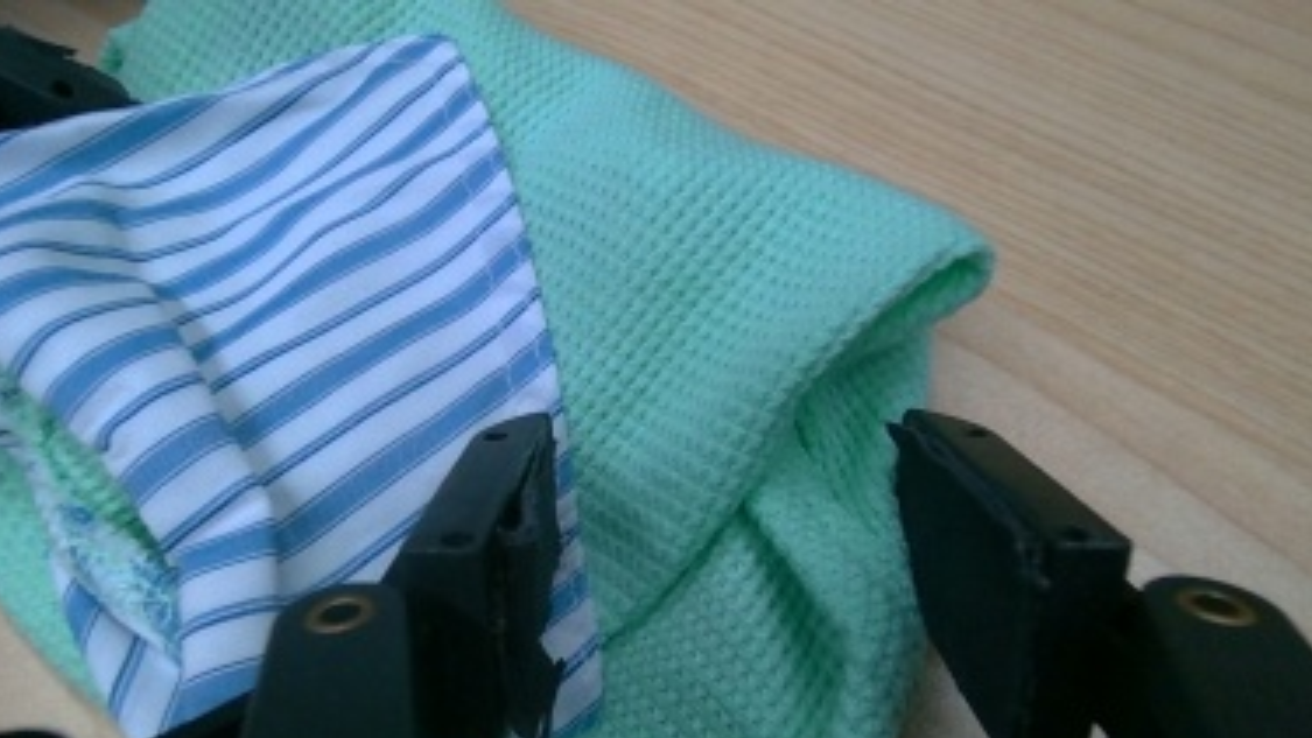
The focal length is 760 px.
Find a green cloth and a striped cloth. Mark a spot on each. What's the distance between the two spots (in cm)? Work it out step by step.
Green cloth: at (750, 278), depth ≈ 9.7 cm
Striped cloth: at (232, 316), depth ≈ 10.7 cm
Gap in the image plane ≈ 7.2 cm
Depth gap = 10.7 − 9.7 = 1.0 cm
Total distance = √(gap in the image plane² + depth gap²) = √(7.2² + 1.0²) = 7.3 cm
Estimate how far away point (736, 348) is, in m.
0.094
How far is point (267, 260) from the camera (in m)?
0.113
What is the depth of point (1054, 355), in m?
0.123
